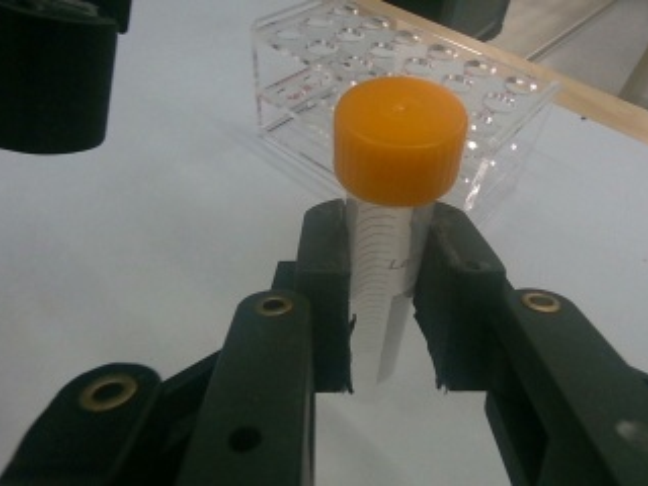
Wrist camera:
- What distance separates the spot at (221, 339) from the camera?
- 20.0 cm
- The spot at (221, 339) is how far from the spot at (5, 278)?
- 11.0 cm
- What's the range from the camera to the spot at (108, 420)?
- 5.5 cm
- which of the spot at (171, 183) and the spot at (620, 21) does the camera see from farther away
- The spot at (620, 21)
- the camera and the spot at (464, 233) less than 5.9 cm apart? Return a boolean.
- False
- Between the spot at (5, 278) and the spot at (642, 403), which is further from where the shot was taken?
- The spot at (5, 278)
